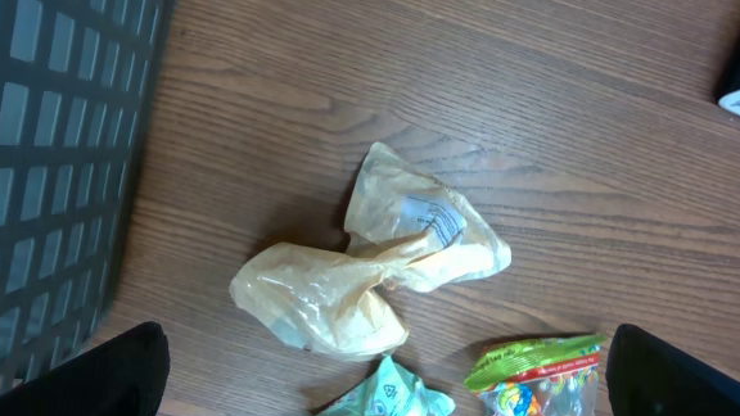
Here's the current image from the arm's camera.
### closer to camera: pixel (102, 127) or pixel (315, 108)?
pixel (102, 127)

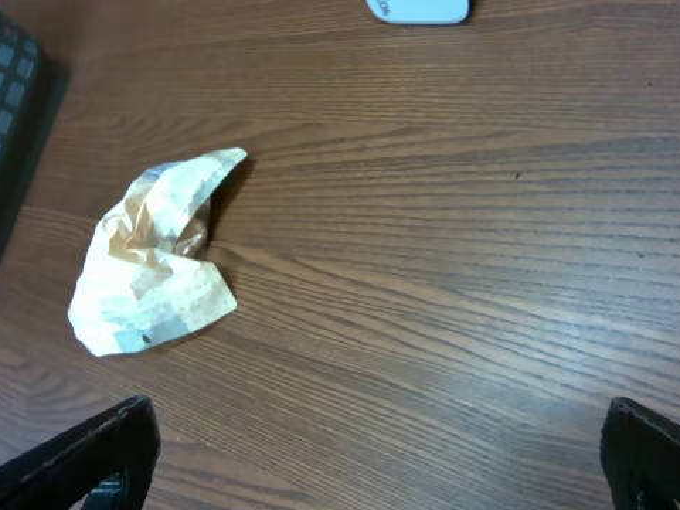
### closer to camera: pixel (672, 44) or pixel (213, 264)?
pixel (672, 44)

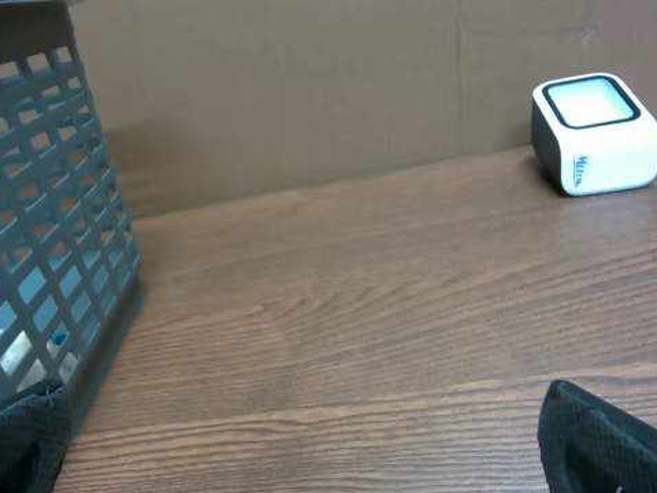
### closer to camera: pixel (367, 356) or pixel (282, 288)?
pixel (367, 356)

